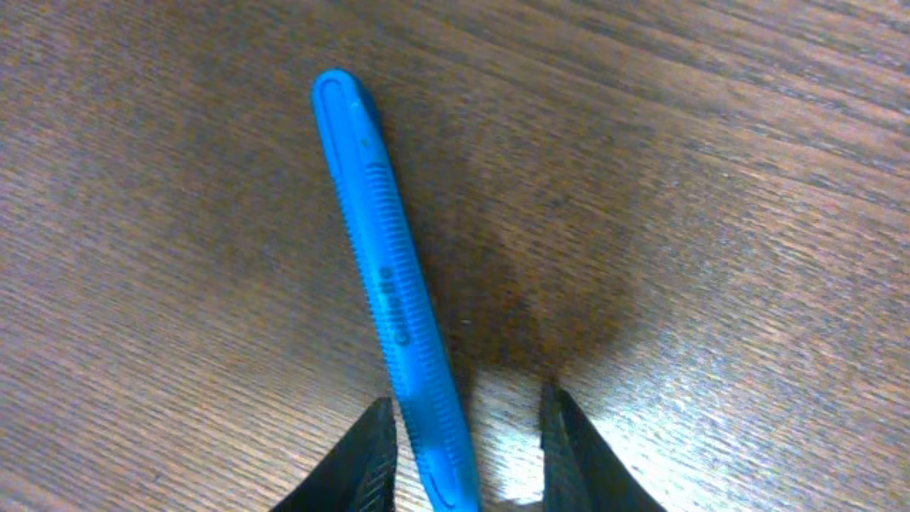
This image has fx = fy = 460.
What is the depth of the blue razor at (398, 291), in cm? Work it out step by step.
True size ≈ 1.1 cm
Edges: (369, 300), (424, 284)
Apparent size = √((424 - 369)² + (300 - 284)²) = 57 px
Depth = focal length × true size / apparent size = 460 × 1.1 / 57 = 8.9 cm
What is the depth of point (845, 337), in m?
0.089
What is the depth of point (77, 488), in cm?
11.7
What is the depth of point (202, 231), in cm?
10.3
